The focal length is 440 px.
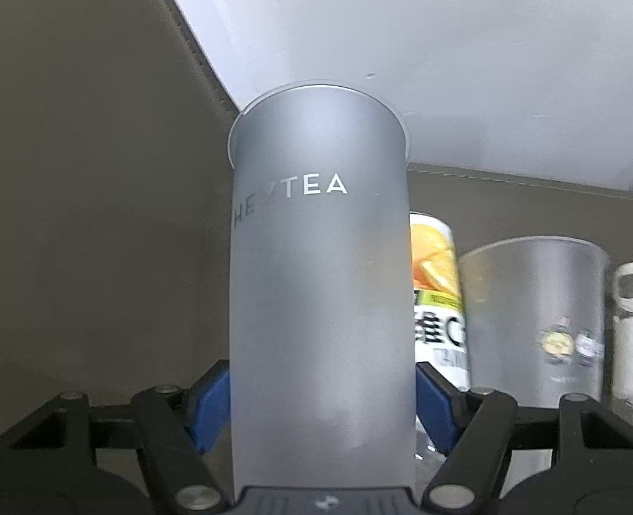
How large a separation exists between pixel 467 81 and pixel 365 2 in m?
0.094

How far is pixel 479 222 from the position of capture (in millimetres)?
269

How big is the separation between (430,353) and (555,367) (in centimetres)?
5.9

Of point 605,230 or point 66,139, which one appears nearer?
point 66,139

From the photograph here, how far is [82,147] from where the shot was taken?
0.140 m

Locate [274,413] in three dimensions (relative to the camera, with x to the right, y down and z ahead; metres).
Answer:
(-0.010, 0.038, 0.102)

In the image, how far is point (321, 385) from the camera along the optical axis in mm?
102

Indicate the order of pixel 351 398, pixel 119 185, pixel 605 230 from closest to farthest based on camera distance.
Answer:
pixel 351 398
pixel 119 185
pixel 605 230

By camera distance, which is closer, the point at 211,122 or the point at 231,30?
the point at 211,122

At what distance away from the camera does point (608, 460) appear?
60 mm

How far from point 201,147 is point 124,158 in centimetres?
6.1

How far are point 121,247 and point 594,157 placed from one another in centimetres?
36.5

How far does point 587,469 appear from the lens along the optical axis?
0.195 ft

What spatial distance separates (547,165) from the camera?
0.337m

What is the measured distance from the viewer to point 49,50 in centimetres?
11.7

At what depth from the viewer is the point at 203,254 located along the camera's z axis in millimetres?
218

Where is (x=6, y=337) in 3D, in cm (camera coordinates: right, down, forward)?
(-9.4, 2.3, 10.7)

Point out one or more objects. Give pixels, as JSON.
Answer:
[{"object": "frosted HEYTEA cup", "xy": [322, 286]}]
